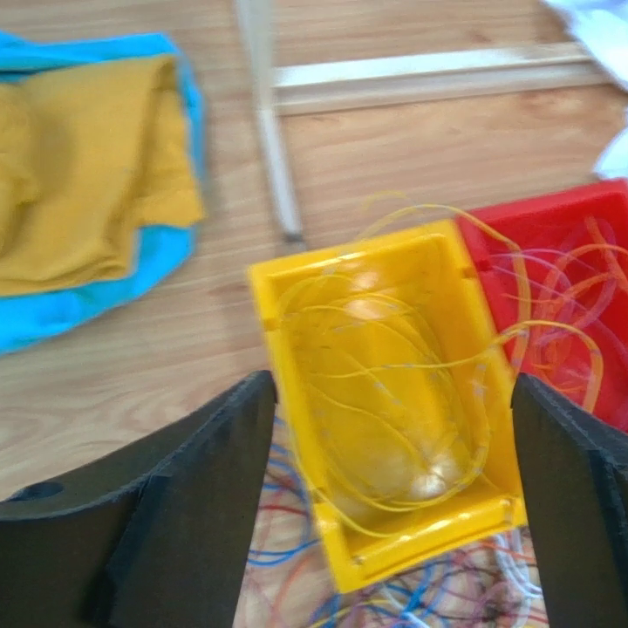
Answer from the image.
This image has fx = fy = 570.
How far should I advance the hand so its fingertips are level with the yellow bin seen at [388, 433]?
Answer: 3.8 in
